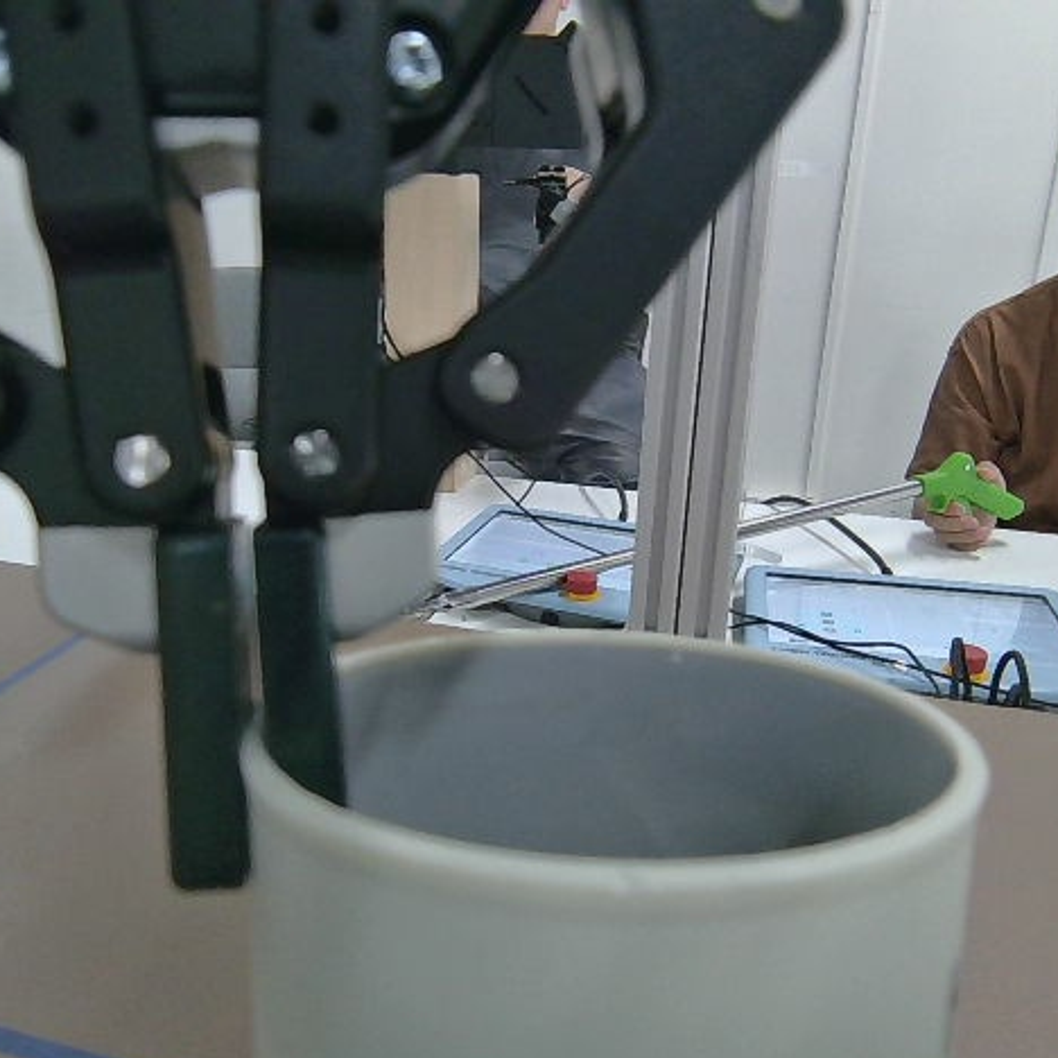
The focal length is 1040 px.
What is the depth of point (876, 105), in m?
2.25
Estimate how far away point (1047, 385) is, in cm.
143.1
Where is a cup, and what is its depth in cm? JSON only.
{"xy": [579, 943], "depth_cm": 8.9}
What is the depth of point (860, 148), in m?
2.28
